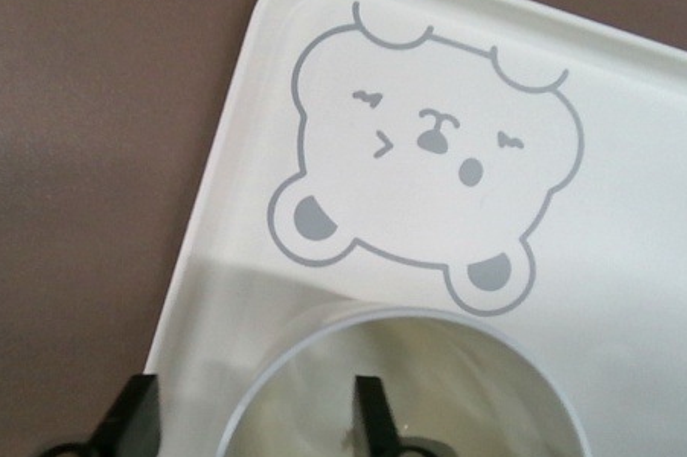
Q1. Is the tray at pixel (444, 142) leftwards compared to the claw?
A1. Nope.

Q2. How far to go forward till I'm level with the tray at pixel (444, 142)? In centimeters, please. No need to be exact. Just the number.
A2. 4

